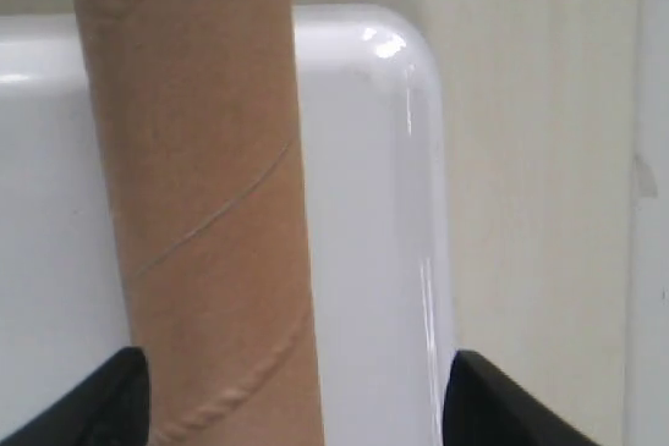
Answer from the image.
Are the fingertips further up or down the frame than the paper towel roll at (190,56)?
The fingertips are further down in the frame.
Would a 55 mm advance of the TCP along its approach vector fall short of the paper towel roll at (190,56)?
No.
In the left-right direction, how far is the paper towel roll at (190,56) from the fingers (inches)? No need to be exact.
Roughly 1 in left for the paper towel roll at (190,56).
